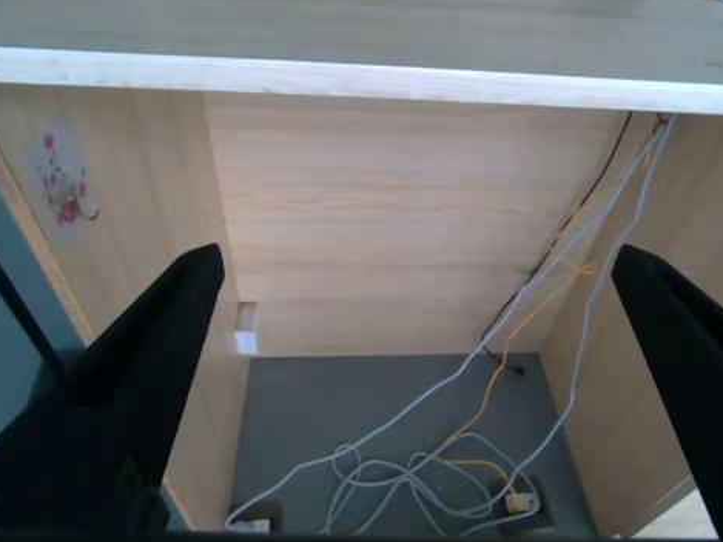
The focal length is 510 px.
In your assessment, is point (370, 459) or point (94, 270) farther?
point (370, 459)

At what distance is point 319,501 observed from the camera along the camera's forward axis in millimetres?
1026

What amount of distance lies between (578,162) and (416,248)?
328mm

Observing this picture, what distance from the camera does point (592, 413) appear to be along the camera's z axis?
1.029 m

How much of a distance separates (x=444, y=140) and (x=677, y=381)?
2.565 ft

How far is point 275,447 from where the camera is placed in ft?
3.571

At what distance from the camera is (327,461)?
1.074 meters

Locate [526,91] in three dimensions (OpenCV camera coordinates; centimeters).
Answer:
(8.6, -9.2, 26.6)

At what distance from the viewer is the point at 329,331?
1164 mm

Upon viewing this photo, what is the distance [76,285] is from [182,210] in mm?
282

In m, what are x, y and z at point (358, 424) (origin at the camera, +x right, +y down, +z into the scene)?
(-0.002, 0.340, 1.127)

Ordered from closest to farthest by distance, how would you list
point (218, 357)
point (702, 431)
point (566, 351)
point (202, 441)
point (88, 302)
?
point (702, 431), point (88, 302), point (202, 441), point (218, 357), point (566, 351)

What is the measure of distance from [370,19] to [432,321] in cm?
90.5

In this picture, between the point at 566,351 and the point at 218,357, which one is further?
the point at 566,351

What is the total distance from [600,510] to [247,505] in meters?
0.700

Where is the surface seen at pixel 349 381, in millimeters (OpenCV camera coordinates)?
(-23, 259, 1192)

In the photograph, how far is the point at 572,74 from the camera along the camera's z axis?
10.53 inches

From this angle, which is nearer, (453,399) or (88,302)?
(88,302)

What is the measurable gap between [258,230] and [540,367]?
74.9cm

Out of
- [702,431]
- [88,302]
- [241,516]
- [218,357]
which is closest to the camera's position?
[702,431]

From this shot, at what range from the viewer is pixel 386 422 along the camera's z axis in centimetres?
113.2

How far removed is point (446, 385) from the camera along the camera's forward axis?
1.192m

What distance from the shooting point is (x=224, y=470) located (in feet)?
3.114
